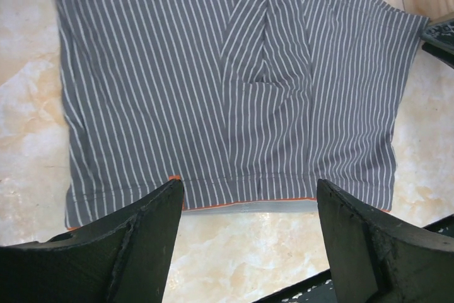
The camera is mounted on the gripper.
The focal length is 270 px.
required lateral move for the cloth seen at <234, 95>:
left
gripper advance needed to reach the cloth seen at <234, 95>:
0.123 m
